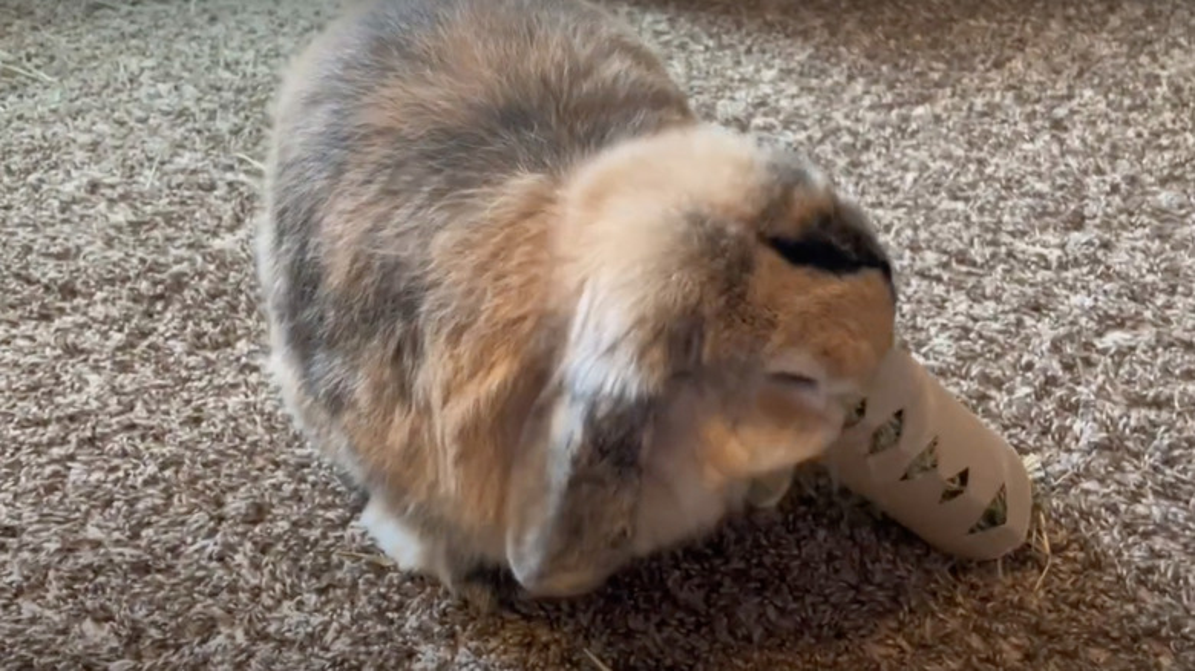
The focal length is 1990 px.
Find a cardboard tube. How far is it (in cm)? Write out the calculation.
Pixel: (942, 481)
Edge pixels: (866, 400), (1019, 546)
Size in pixels = sqrt((1019 - 866)**2 + (546 - 400)**2) = 211 px
Actual size ~ 8.3 cm
Depth = focal length * actual size / size in pixels = 1990 * 8.3 / 211 = 78.3 cm
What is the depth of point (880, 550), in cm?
82.4
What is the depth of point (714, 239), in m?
0.65
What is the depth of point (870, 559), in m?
0.82
